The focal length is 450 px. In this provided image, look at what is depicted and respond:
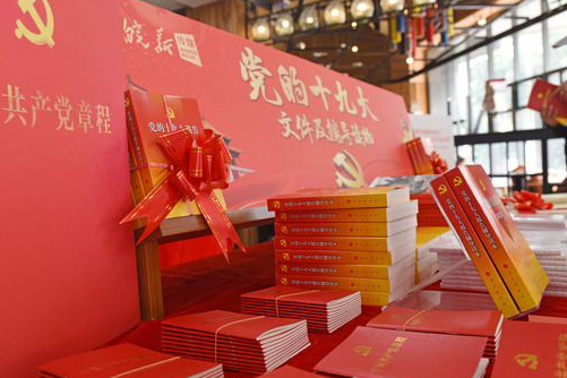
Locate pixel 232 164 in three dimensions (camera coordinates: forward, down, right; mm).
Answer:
(1505, -80, -169)

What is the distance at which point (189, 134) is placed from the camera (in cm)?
108

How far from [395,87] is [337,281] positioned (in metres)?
13.5

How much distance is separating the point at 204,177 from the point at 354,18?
232 inches

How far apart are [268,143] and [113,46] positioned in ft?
2.57

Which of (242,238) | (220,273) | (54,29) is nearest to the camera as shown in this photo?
(54,29)

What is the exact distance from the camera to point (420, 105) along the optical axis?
14.3 meters

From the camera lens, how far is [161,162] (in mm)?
1074

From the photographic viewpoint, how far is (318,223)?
118 centimetres

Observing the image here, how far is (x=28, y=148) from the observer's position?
80 centimetres

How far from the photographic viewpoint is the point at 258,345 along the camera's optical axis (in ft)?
2.40

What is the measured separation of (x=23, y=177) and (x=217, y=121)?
790mm

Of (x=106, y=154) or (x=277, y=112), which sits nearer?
(x=106, y=154)

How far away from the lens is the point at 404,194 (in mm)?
1228

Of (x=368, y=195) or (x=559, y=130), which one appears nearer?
(x=368, y=195)

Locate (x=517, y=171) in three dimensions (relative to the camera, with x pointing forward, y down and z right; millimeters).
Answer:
(9959, -389, 5226)

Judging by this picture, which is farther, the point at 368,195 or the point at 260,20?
the point at 260,20

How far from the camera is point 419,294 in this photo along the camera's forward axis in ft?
3.92

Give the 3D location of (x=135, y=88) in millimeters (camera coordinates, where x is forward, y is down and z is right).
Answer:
(1183, -259, -383)

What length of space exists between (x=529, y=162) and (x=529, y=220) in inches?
407

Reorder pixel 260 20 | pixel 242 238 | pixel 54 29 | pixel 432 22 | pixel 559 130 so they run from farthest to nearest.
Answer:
1. pixel 432 22
2. pixel 260 20
3. pixel 242 238
4. pixel 559 130
5. pixel 54 29

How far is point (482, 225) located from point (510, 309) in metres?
0.19

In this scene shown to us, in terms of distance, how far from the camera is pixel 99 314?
934 mm
